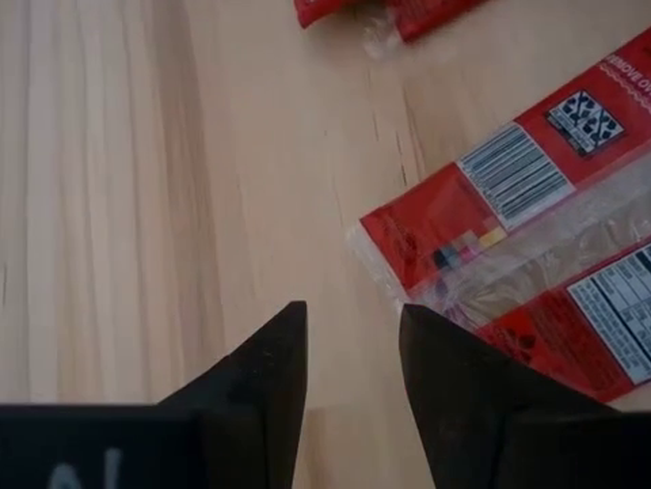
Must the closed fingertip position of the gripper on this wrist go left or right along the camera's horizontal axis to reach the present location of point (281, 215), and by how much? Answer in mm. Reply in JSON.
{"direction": "left", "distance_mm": 29}

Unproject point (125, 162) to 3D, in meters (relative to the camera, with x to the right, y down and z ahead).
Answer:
(-0.113, -0.046, 0.247)

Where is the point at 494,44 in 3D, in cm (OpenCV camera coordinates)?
(7.1, -8.4, 18.4)

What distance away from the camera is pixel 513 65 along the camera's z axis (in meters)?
0.179

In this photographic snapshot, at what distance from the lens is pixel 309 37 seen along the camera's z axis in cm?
22.0

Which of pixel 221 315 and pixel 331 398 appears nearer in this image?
pixel 331 398

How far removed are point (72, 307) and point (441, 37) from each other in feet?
0.758

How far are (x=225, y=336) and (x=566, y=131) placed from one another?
161mm

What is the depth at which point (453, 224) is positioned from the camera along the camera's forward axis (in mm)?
167

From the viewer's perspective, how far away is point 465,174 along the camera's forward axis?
0.556ft

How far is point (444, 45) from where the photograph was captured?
192 millimetres

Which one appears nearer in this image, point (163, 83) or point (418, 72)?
point (418, 72)

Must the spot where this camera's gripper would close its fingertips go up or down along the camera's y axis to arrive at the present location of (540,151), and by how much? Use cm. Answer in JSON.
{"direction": "up", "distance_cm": 5.4}

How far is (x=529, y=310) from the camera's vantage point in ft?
0.489

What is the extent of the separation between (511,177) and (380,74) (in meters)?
0.079

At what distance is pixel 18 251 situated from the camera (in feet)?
0.860

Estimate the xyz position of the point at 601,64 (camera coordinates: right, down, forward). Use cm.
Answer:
(10.0, -6.5, 15.9)

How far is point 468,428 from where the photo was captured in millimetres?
70

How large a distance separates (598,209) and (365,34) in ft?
0.421

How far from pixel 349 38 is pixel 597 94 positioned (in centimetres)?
11.1

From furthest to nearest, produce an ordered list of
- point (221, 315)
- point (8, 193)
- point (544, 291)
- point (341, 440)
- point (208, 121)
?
point (8, 193), point (208, 121), point (221, 315), point (341, 440), point (544, 291)

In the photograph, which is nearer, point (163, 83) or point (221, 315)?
point (221, 315)

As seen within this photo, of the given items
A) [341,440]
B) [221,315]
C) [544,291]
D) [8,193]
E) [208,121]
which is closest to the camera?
[544,291]

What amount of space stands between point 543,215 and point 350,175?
8.0 centimetres

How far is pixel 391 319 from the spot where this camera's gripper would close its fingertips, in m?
0.069

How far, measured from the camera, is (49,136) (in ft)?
0.910

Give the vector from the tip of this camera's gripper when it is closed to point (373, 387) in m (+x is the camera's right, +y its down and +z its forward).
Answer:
(0.010, 0.036, 0.062)
